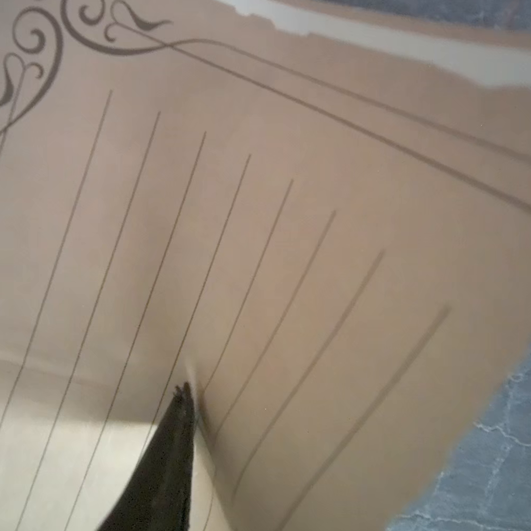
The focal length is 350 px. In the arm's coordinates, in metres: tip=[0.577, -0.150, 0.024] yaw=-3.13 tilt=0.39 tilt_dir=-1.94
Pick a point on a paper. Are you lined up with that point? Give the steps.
Paper: at (227, 219)
Going straight down, the gripper lands at: (231, 412)
Gap right in the picture ≈ 0.000 m
Gap up in the picture ≈ 0.049 m
Picture right, in the arm's axes = (cos(yaw), sin(yaw)) = (cos(-3.13), sin(-3.13)) = (-1.000, -0.012)
Picture up, in the arm's axes = (-sin(yaw), cos(yaw)) = (0.012, -1.000)
Move = gap right × picture right + gap up × picture up = 0.000 × (-1.000, -0.012) + 0.049 × (0.012, -1.000) = (0.001, -0.049) m
New position = tip + move = (0.577, -0.150) + (0.001, -0.049) = (0.578, -0.199) m
Length of the move = √(0.001² + (-0.049)²) = 0.049 m
Lined up (within 0.02 m)? 0.049 ≥ 0.02, so no
